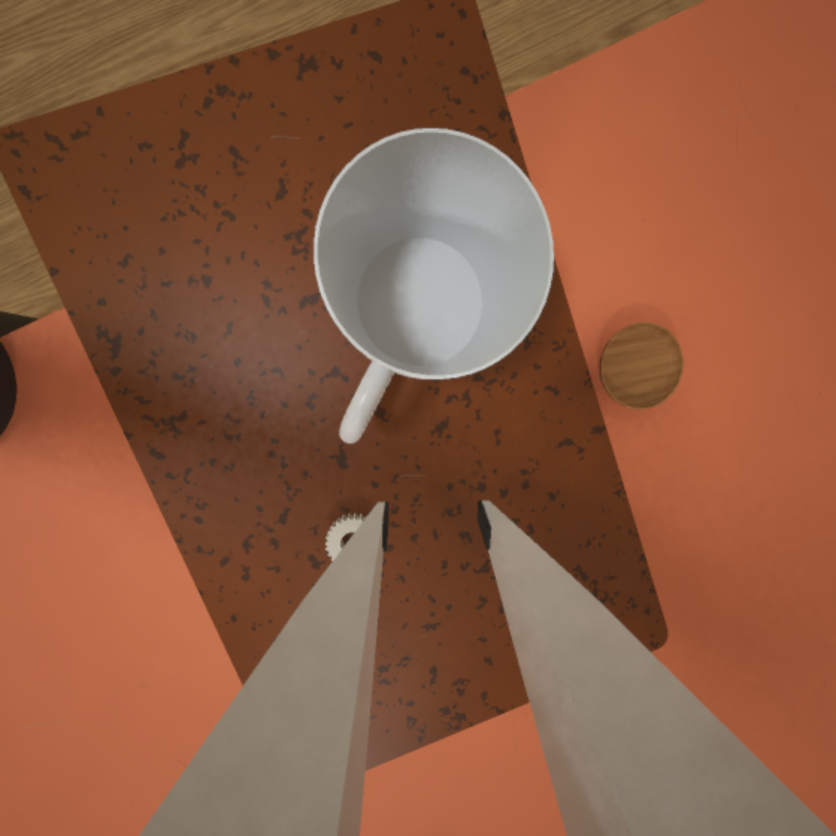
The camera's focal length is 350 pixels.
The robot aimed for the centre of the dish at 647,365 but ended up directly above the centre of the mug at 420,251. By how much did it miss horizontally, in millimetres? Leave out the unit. 138
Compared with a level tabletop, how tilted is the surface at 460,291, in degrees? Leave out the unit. 0
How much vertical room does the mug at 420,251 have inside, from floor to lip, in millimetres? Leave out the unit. 70
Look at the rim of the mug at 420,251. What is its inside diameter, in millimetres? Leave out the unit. 87
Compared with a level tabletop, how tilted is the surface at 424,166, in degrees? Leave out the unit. 88
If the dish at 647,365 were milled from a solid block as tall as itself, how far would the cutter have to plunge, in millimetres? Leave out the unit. 6
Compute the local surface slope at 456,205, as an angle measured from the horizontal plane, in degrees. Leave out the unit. 83
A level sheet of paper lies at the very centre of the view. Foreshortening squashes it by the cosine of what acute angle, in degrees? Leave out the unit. 7
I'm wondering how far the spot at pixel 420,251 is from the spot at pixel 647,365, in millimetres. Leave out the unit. 154
